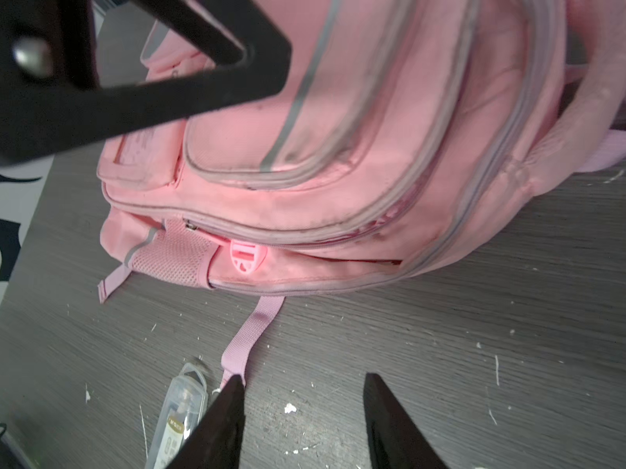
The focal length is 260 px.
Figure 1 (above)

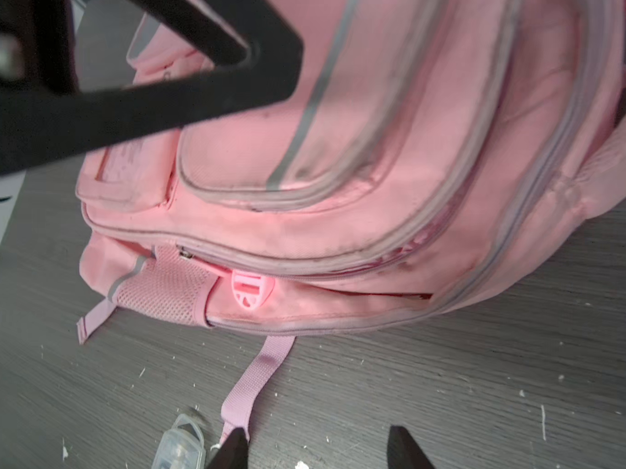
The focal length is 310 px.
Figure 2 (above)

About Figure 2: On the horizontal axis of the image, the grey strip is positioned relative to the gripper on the left.
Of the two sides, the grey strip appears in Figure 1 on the left.
